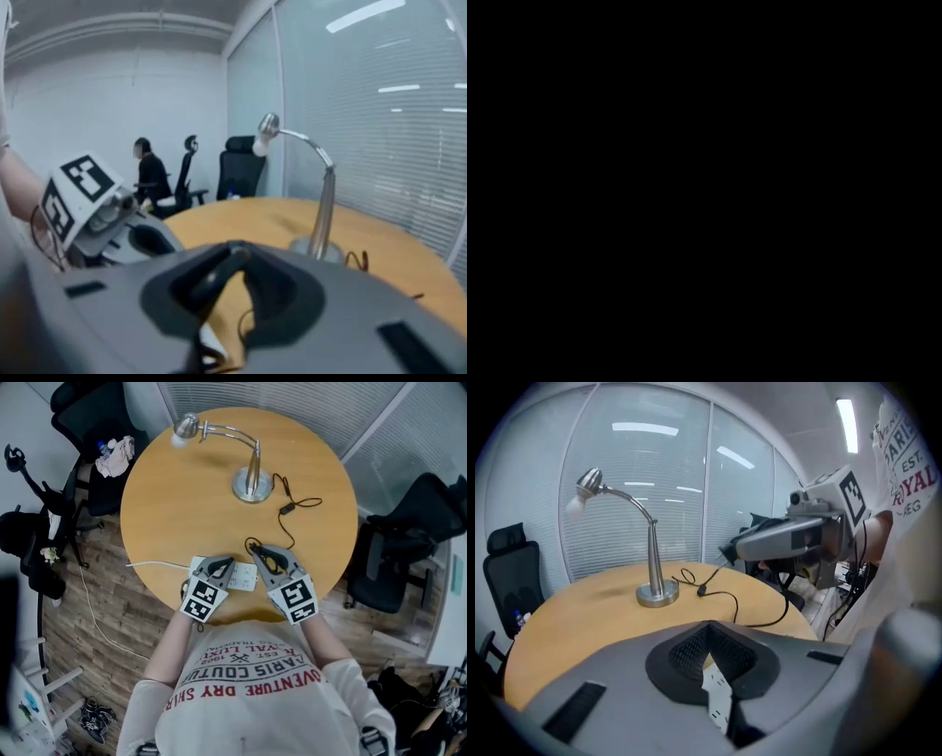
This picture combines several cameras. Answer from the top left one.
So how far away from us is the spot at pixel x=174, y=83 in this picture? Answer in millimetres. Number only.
1632
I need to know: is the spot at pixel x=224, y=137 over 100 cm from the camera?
yes
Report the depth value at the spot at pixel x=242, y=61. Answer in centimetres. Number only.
130.5
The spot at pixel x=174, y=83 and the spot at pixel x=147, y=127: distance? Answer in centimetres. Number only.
76.6
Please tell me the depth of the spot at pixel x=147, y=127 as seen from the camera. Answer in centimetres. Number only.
166.8
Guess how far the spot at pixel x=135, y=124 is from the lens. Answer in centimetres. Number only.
160.3
